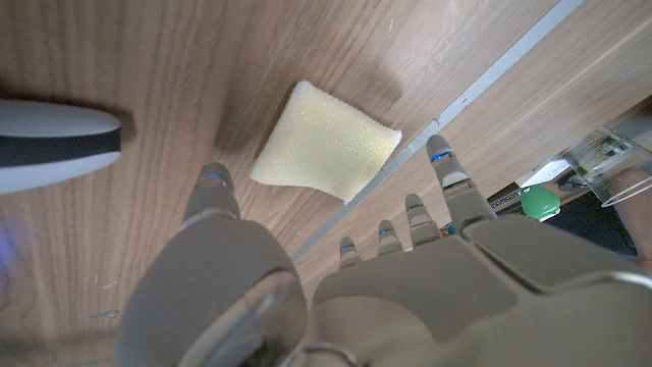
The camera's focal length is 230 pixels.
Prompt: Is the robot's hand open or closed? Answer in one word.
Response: Open

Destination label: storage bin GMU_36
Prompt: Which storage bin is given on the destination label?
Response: Bin GMU_36

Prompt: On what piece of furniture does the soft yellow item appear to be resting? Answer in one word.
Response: Table

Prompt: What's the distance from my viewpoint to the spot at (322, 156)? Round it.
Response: approx. 17 centimeters

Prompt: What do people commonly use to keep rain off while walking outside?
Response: An umbrella

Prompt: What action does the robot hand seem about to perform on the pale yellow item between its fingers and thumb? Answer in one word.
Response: Grasping

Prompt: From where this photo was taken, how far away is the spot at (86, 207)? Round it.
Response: approx. 17 centimeters

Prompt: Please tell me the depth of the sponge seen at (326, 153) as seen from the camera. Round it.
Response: approx. 16 centimeters

